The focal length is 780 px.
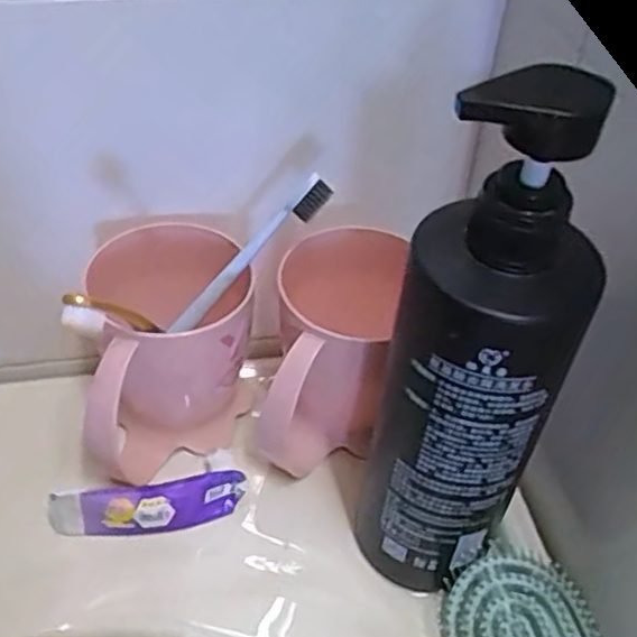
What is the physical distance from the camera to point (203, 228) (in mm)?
457

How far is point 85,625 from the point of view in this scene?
0.41 meters

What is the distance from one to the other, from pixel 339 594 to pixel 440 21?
32.6 cm

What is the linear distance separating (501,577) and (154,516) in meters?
0.19

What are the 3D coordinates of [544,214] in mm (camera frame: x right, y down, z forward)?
(80, -37, 276)

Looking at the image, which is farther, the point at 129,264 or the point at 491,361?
the point at 129,264

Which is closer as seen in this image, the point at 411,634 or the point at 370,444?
the point at 411,634

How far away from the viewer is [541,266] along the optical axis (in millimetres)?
291

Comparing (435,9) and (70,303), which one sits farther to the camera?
(435,9)

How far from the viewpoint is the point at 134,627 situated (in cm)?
40.8

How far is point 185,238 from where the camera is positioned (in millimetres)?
469

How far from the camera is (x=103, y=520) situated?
1.405ft

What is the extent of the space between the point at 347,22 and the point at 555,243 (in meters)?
0.23

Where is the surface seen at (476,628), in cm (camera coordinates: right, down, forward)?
(7.9, 15.6, 39.3)

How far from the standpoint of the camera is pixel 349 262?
1.544 ft

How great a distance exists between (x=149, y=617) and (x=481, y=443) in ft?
0.68

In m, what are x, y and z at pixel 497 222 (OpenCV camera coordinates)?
(0.065, -0.035, 0.281)

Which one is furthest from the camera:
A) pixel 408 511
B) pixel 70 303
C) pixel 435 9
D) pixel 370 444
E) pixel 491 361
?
pixel 370 444

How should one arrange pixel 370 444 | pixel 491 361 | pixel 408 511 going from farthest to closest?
pixel 370 444, pixel 408 511, pixel 491 361

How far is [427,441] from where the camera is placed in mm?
337

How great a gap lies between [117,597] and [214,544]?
0.195 feet

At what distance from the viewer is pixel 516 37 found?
1.411 feet
